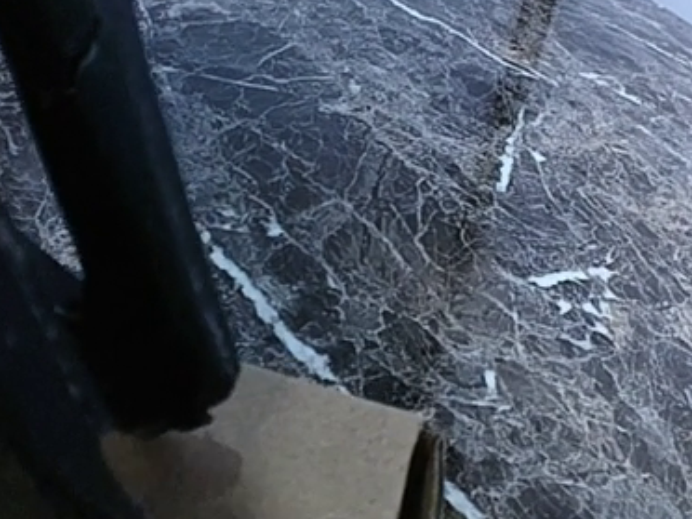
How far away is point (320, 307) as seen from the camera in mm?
208

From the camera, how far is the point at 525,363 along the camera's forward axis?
0.20m

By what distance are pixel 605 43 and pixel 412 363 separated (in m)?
0.35

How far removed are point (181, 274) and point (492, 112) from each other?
11.79 inches

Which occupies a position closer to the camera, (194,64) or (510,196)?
(510,196)

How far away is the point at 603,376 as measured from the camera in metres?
0.20

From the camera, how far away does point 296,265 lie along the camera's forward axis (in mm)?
220

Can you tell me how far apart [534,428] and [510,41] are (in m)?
0.30

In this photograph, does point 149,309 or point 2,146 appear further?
point 2,146

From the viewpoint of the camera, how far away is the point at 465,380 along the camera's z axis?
0.19 m

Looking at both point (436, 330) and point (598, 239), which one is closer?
point (436, 330)

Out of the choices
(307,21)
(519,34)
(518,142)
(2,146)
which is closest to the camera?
(2,146)

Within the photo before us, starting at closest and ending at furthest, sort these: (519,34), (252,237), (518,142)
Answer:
(252,237) → (518,142) → (519,34)

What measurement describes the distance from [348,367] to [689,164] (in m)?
0.24

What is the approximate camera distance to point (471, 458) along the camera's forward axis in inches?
6.79

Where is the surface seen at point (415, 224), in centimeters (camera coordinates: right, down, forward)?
(2.7, -1.4, 24.5)

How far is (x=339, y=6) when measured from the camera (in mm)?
407

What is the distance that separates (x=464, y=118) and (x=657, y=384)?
0.17 meters

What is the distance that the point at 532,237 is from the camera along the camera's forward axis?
0.25 m

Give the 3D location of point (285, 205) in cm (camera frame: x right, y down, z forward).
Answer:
(-2.3, -2.1, 24.3)

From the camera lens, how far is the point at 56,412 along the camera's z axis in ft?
0.12

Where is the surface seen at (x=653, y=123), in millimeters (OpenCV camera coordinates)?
(184, -79, 345)

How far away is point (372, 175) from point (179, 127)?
9.0cm
